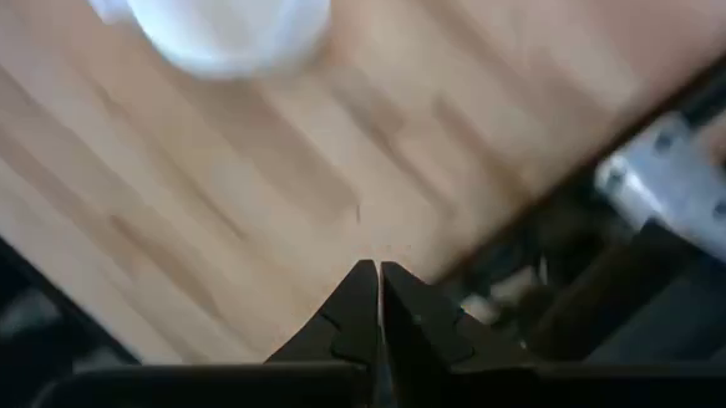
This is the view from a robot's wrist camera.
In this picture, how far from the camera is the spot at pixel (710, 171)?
9.2 in
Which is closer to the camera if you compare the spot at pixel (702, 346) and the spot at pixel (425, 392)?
the spot at pixel (425, 392)
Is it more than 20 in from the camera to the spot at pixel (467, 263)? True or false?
false
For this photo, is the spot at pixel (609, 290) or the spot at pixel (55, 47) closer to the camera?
the spot at pixel (609, 290)
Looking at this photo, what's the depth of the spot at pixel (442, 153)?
11.0 in
